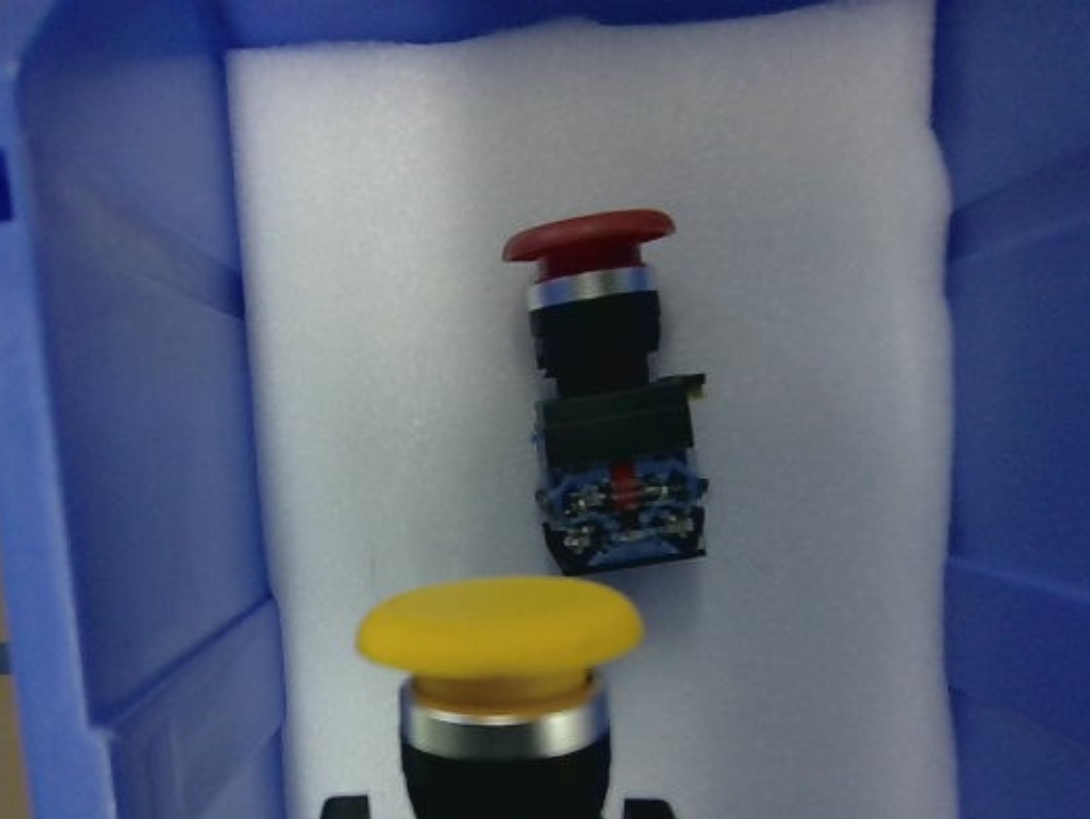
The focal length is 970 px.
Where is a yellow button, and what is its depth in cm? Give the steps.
Position in the image: (481, 642)
Endpoints: (358, 643), (635, 643)
Apparent size = 635 - 358 = 277 px
True size ≈ 4.3 cm
Depth = focal length * true size / apparent size = 970 * 4.3 / 277 = 15.1 cm
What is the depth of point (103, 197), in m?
0.17
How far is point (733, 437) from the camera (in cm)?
24.2
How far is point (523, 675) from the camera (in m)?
0.14
